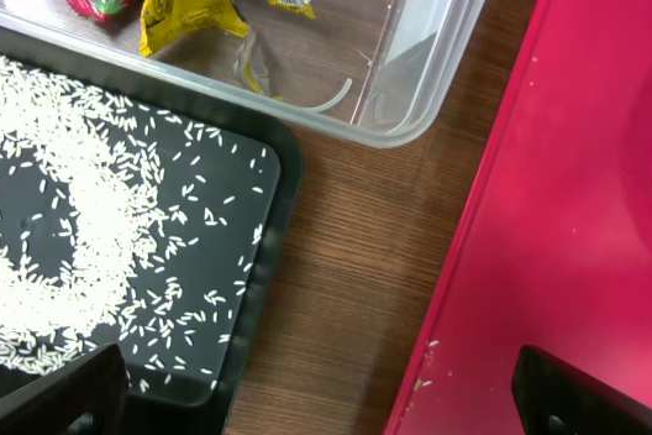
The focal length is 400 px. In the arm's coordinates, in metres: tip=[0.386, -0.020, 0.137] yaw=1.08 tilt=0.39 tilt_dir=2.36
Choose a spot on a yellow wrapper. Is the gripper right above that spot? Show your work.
Yellow wrapper: at (192, 19)
Where the gripper would land: (293, 259)
Offset right in the picture ≈ -0.050 m
Offset up in the picture ≈ 0.122 m
Picture right, in the arm's axes = (cos(yaw), sin(yaw)) = (cos(1.08), sin(1.08)) = (0.471, 0.882)
Picture up, in the arm's axes = (-sin(yaw), cos(yaw)) = (-0.882, 0.471)
Move = offset right × picture right + offset up × picture up = -0.050 × (0.471, 0.882) + 0.122 × (-0.882, 0.471) = (-0.131, 0.013) m
New position = tip + move = (0.386, -0.020) + (-0.131, 0.013) = (0.255, -0.007) m
Distance to move = √((-0.131)² + 0.013²) = 0.132 m
Lined up (within 0.02 m)? 0.132 ≥ 0.02, so no
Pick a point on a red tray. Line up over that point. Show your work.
Red tray: at (573, 278)
Where the gripper would land: (293, 259)
Offset right in the picture ≈ 0.184 m
Offset up in the picture ≈ -0.014 m
Picture right, in the arm's axes = (cos(yaw), sin(yaw)) = (cos(1.08), sin(1.08)) = (0.471, 0.882)
Picture up, in the arm's axes = (-sin(yaw), cos(yaw)) = (-0.882, 0.471)
Move = offset right × picture right + offset up × picture up = 0.184 × (0.471, 0.882) + (-0.014) × (-0.882, 0.471) = (0.099, 0.156) m
New position = tip + move = (0.386, -0.020) + (0.099, 0.156) = (0.485, 0.136) m
Distance to move = √(0.099² + 0.156²) = 0.185 m
Lined up already (within 0.02 m)? 0.185 ≥ 0.02, so no
